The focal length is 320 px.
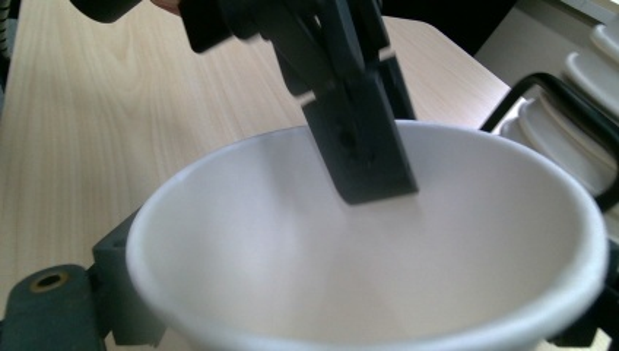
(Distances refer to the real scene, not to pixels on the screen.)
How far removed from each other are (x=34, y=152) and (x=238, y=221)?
18.4 centimetres

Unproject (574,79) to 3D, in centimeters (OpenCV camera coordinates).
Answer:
(10.8, -3.9, 12.9)

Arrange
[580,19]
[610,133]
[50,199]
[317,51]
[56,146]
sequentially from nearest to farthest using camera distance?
[317,51]
[610,133]
[50,199]
[56,146]
[580,19]

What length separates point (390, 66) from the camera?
0.380 feet

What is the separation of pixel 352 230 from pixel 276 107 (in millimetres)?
212

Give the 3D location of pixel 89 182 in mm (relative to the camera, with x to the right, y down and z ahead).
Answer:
(-131, 4, 188)

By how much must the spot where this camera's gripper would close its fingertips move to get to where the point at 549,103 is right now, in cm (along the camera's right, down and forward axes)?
(9.5, -3.8, 2.4)

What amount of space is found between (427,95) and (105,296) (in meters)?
0.394

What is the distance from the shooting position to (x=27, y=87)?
0.226 meters

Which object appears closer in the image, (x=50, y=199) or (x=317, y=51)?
(x=317, y=51)

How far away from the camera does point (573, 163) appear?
4.94 inches

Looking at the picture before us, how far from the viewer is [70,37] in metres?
0.277

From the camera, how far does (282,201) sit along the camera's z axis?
0.092m

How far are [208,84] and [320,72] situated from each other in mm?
231

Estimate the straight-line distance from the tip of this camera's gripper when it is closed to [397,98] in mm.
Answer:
42

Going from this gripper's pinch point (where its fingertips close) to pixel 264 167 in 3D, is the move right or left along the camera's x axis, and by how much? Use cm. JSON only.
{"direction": "left", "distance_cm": 2.1}

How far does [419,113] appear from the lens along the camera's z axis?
0.351 meters

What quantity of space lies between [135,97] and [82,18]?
131mm

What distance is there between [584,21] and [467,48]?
46.2cm

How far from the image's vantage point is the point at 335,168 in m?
0.077

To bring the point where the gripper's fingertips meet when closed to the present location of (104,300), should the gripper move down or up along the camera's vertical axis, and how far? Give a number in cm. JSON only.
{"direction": "down", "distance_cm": 1.8}

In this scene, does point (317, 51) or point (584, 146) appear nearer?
point (317, 51)

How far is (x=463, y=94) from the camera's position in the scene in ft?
1.381

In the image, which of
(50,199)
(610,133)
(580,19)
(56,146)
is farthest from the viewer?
(580,19)

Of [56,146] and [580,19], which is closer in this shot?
[56,146]

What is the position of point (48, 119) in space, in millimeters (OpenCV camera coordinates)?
(-175, -38, 212)

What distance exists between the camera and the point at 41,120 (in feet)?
0.687
